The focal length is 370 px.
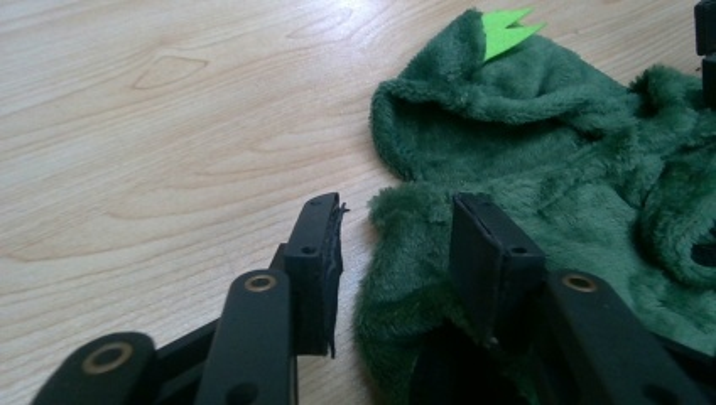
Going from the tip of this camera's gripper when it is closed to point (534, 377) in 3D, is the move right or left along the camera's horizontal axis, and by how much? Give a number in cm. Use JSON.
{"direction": "right", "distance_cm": 2.4}

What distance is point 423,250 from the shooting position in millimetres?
95

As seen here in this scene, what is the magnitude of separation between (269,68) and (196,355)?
12.8 centimetres

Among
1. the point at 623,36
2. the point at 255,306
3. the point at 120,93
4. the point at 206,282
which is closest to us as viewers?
the point at 255,306

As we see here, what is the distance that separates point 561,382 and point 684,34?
0.229 meters

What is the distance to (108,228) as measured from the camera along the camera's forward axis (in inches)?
4.87

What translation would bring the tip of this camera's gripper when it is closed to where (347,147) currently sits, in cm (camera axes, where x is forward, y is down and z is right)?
(3.2, -2.9, -1.4)

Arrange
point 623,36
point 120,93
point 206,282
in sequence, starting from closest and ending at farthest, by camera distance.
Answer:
point 206,282 → point 120,93 → point 623,36

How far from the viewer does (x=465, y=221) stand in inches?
3.36

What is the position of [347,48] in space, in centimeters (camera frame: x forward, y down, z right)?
(16.9, -7.2, -0.5)

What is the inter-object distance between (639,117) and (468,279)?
11.7cm

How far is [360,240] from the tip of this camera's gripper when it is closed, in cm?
2.0

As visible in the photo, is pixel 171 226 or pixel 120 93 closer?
pixel 171 226

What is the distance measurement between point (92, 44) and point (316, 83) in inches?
3.87

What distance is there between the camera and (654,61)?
0.605ft

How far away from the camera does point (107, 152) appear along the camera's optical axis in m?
0.136

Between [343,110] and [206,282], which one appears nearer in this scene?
[206,282]

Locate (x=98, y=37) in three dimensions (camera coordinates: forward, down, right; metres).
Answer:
(0.159, -0.072, -0.113)

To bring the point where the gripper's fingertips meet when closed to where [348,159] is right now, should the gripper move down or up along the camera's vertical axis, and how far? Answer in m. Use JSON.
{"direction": "up", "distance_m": 0.024}

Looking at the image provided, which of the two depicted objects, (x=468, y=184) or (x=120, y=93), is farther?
(x=120, y=93)

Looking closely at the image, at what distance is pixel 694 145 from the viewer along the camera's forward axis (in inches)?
5.09

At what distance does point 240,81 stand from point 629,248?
0.158 meters

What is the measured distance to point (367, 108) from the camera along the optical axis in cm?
15.5

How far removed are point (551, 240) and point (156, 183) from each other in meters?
0.137

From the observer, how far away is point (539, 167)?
13.4 centimetres

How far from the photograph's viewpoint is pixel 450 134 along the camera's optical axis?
0.145 m

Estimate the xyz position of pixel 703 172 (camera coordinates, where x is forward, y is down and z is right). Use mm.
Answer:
(119, -10, 113)
